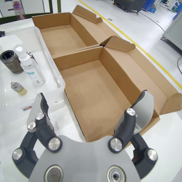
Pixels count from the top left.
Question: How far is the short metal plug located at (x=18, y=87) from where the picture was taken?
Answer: 0.240 m from the camera.

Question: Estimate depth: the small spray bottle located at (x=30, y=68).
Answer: Close to 0.218 m.

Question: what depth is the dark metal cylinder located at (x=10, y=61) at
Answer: The camera is 0.249 m from the dark metal cylinder located at (x=10, y=61).

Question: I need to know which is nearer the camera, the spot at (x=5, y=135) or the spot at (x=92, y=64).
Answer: The spot at (x=5, y=135) is closer to the camera.

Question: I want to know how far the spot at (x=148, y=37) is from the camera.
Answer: It's 2.048 m away.

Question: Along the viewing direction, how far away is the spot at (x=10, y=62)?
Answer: 0.251 m or so.

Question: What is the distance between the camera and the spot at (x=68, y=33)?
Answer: Around 0.450 m.

